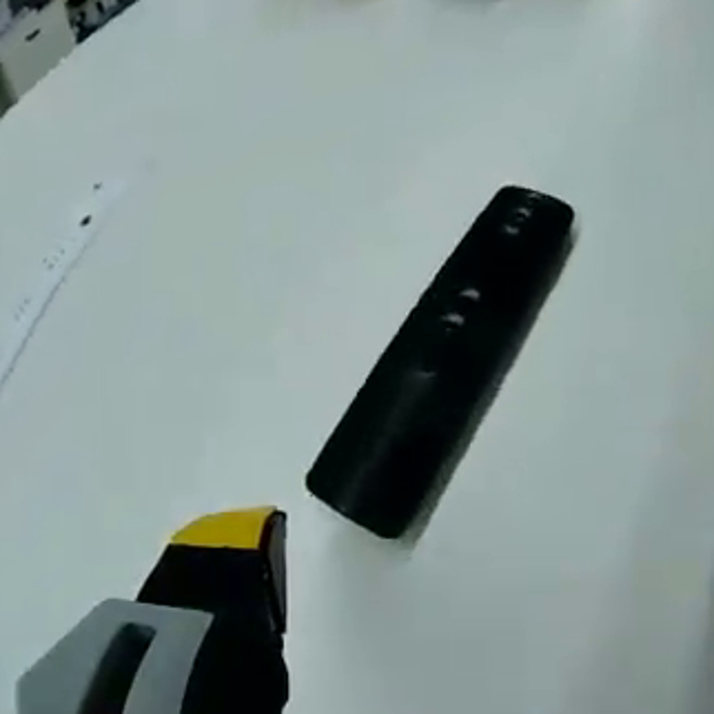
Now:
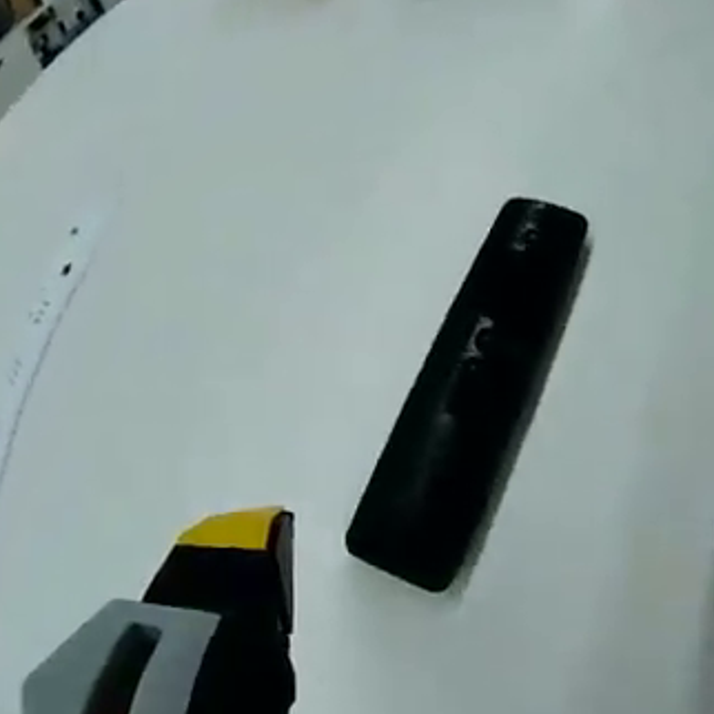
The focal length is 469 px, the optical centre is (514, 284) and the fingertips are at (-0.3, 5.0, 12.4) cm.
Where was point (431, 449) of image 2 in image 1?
[402, 402]
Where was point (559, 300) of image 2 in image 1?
[540, 280]
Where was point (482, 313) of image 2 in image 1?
[468, 285]
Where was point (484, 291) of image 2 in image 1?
[470, 265]
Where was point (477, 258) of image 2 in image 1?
[467, 235]
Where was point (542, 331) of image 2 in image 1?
[519, 305]
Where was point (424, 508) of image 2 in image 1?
[385, 456]
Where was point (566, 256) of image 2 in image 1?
[551, 241]
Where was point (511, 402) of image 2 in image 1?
[482, 366]
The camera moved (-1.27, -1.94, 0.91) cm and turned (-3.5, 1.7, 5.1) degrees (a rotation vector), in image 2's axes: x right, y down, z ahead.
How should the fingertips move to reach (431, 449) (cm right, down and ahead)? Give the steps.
Match in image 1: (402, 402)
Lens distortion: small
Corrected for the turn = (402, 402) rotated by (3.5, -1.7, -5.1) degrees = (399, 383)
Parallax in y = 383 - 449 = -66 px
Pixels from centre = 383 - 284 = 99 px
Depth = (focal length · move down - pixels from centre · move ahead) / parallax = (469 · (-1.94) - 99 · 0.91) / (-66) = (-909.86 - 90.09) / (-66) = -999.95 / (-66) = 15.2 cm
Right of the camera ≈ -2.9 cm
Down from the camera ≈ 5.6 cm
Offset = (right, down, depth) - fingertips = (-2.9, 5.6, 15.2) - (-0.3, 5.0, 12.4) = (-2.6, 0.6, 2.8) cm
Between the fingers? no
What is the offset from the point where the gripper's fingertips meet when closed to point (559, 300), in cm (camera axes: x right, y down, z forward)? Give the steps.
Match in image 1: (540, 280)
Lens distortion: small
Corrected for the turn = (540, 280) rotated by (3.5, -1.7, -5.1) degrees = (524, 250)
Parallax in y = 250 - 300 = -50 px
Pixels from centre = 250 - 284 = -34 px
Depth = (focal length · move down - pixels from centre · move ahead) / parallax = (469 · (-1.94) - (-34) · 0.91) / (-50) = (-909.86 - (-30.94)) / (-50) = -878.92 / (-50) = 17.6 cm
Right of the camera = (x - centre x) · depth / focal length = (559 - 514) · 17.6 / 469 = 1.7 cm
Down from the camera = (y - centre y) · depth / focal length = (300 - 284) · 17.6 / 469 = 0.6 cm
Offset = (right, down, depth) - fingertips = (1.7, 0.6, 17.6) - (-0.3, 5.0, 12.4) = (2.0, -4.4, 5.2) cm
Between the fingers? no
